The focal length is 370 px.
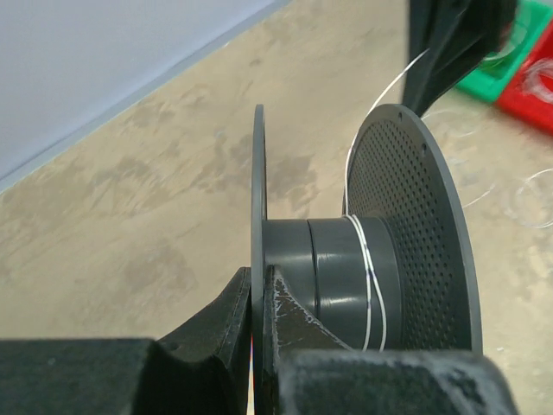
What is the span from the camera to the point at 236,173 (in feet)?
1.745

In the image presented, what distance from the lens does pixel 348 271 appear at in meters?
0.165

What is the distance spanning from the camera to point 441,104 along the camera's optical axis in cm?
59.0

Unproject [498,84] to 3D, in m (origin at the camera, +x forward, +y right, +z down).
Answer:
(0.551, 0.333, -0.185)

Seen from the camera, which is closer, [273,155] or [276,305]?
[276,305]

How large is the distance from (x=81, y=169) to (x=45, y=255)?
131mm

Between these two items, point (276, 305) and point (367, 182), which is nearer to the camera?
point (276, 305)

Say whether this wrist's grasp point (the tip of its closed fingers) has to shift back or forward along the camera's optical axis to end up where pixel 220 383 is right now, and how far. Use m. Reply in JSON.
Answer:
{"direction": "back", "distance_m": 0.095}

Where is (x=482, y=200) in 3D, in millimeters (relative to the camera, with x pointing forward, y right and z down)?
(511, 287, -10)

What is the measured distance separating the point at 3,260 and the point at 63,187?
11.9 centimetres

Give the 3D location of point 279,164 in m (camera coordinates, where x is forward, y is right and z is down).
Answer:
(0.538, 0.004, -0.062)

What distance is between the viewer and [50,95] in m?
0.530

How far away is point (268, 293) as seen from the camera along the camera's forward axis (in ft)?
0.360

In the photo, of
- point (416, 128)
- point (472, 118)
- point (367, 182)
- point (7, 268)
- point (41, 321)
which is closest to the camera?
point (416, 128)

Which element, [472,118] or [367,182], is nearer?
[367,182]

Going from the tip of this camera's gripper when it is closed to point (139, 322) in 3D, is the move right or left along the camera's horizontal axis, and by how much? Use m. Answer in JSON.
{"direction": "left", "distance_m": 0.156}

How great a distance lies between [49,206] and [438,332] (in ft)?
1.739

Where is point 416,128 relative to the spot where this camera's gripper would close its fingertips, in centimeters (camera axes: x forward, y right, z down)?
(0.4, 6.4, -5.9)

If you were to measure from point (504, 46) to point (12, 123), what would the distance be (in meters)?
0.588

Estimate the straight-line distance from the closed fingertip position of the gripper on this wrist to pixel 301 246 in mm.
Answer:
29

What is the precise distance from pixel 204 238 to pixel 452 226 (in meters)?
0.393

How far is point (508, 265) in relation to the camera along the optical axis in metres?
0.467

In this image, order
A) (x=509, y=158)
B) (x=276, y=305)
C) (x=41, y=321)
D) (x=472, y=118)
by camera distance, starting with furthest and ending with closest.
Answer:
(x=472, y=118), (x=509, y=158), (x=41, y=321), (x=276, y=305)

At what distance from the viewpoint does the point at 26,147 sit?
21.68 inches

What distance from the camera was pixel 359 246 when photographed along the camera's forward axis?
17.1 centimetres

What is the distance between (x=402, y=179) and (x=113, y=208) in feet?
1.446

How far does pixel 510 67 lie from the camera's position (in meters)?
0.553
